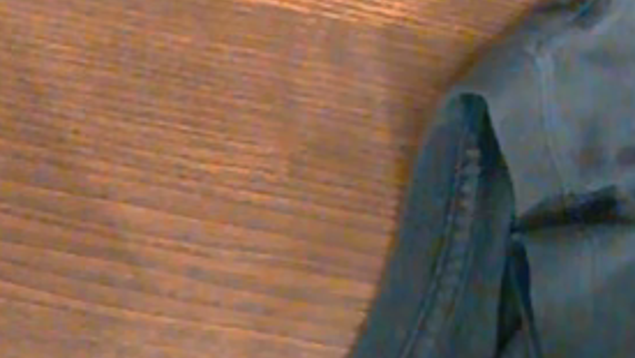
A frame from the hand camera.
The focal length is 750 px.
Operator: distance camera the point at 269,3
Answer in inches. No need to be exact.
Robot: About 9 inches
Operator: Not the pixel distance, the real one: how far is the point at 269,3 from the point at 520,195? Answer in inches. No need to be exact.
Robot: About 4 inches
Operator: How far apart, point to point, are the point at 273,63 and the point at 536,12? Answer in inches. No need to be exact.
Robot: About 4 inches
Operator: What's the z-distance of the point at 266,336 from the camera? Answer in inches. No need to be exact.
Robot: About 9 inches
